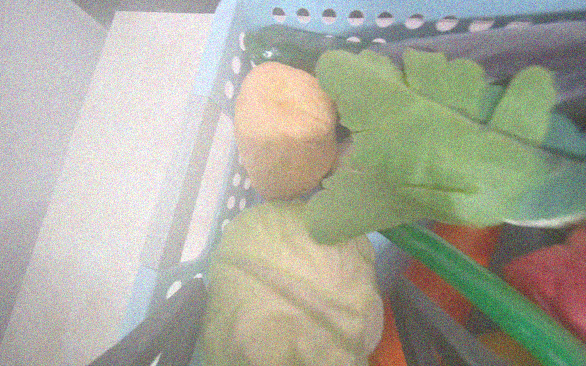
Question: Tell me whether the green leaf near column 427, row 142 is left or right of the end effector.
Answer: Right

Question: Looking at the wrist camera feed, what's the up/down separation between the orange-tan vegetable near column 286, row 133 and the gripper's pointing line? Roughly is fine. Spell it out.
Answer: Up six centimetres

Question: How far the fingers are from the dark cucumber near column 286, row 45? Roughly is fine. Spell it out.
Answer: Twelve centimetres

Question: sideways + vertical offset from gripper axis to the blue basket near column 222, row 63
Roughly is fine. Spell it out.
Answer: Left four centimetres, then up nine centimetres

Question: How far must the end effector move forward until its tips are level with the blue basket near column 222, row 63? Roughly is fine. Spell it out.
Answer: Six centimetres

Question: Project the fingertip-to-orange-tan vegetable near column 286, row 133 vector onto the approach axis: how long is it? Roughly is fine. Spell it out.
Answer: Four centimetres

